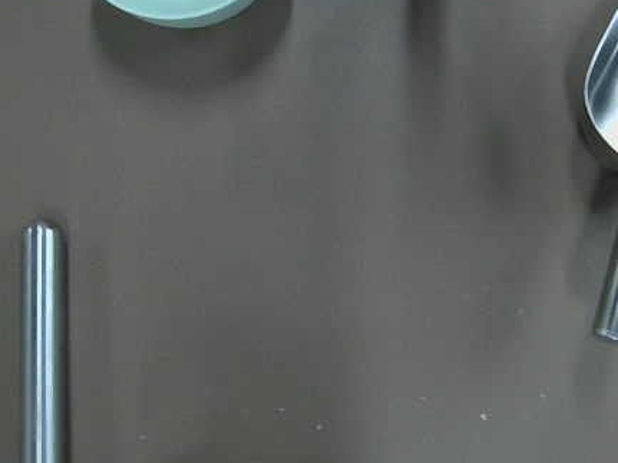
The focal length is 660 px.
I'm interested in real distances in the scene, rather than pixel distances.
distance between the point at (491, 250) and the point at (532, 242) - 2.6 centimetres
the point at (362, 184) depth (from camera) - 41.4 centimetres
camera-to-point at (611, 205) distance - 39.6 centimetres
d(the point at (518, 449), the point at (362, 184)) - 18.1 centimetres
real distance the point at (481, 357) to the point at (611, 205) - 12.3 centimetres
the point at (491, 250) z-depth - 40.2 centimetres
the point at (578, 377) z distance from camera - 38.9 centimetres
